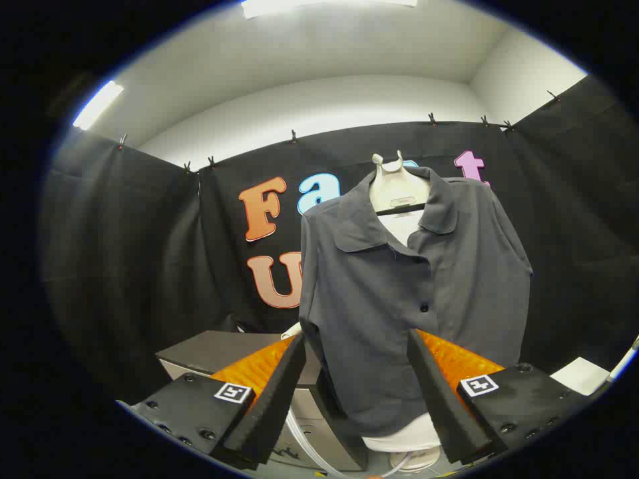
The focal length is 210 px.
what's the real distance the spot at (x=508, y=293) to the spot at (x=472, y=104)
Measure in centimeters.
175 centimeters or so.
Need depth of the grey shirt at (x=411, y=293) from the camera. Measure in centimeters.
That's 35 centimeters.
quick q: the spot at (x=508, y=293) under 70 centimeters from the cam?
Yep.
